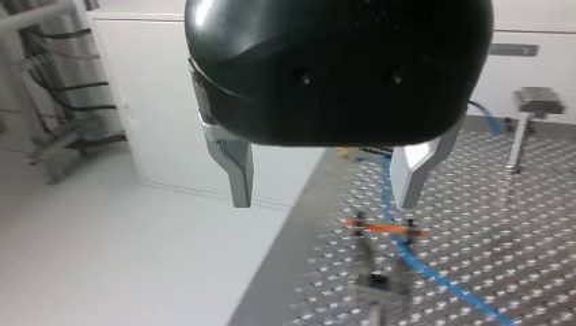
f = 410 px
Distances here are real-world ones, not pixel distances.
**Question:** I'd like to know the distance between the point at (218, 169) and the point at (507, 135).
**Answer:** Straight line: 113.2 centimeters.

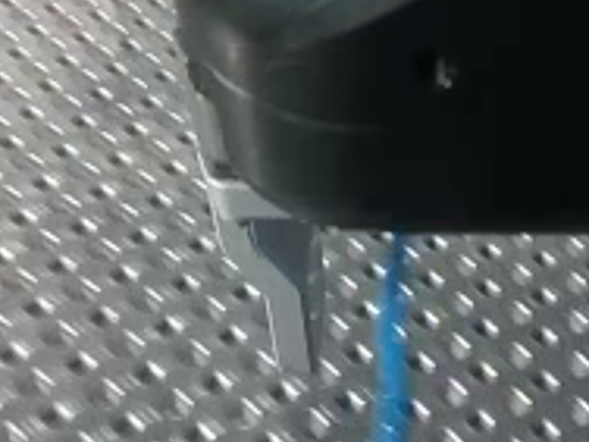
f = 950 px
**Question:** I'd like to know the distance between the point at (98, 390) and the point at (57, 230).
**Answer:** Straight line: 7.3 centimeters.

